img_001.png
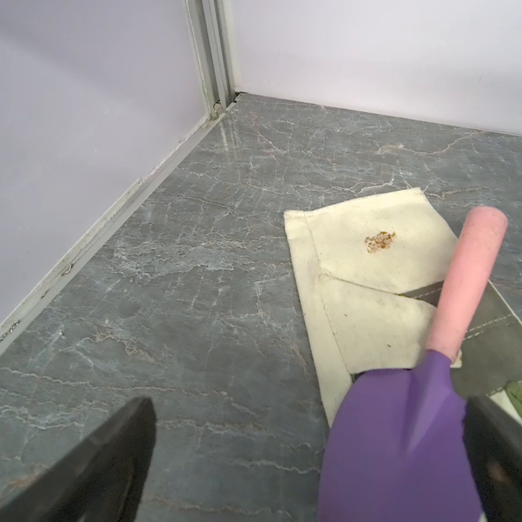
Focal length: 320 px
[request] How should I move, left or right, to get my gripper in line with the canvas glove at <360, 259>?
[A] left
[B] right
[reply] B
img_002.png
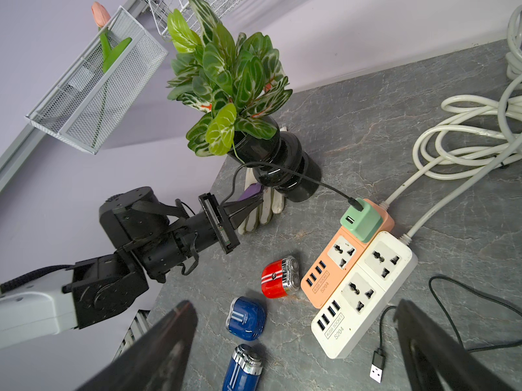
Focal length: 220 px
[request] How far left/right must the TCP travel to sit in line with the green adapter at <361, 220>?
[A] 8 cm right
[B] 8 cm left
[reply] A
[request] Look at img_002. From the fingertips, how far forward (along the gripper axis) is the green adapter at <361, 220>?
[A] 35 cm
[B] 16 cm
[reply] B
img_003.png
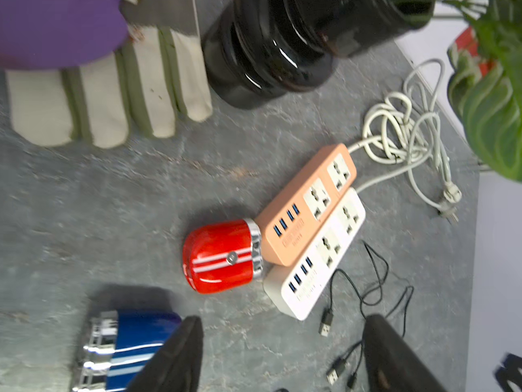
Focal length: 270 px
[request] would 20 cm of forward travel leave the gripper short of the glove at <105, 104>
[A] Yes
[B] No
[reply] B
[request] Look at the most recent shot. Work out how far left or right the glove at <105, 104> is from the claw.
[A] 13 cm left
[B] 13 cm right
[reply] A
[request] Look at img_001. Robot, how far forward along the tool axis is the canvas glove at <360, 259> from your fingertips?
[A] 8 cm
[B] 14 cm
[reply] B
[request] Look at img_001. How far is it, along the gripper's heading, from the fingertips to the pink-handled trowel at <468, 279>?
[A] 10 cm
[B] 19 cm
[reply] A
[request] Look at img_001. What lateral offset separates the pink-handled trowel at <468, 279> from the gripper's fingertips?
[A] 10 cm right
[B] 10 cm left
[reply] A
